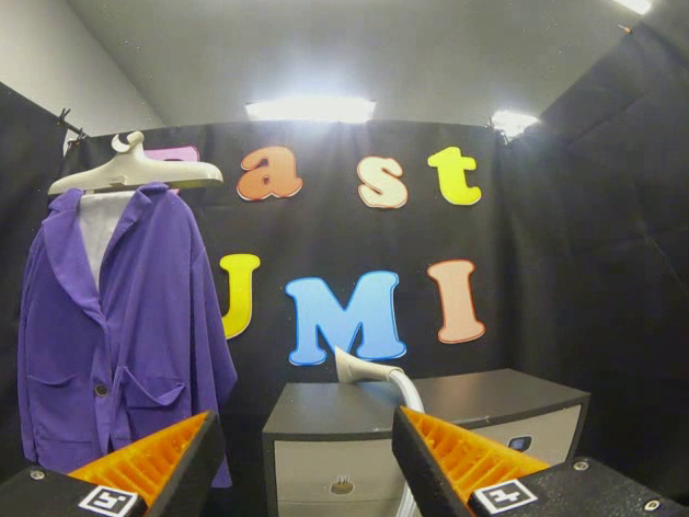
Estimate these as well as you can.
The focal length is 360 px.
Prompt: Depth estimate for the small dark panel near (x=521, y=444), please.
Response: 0.42 meters.

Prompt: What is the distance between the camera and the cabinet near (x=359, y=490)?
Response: 0.42 meters.

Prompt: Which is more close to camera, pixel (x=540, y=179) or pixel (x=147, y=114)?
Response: Pixel (x=540, y=179).

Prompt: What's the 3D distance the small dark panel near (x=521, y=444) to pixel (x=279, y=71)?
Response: 3.03 meters.

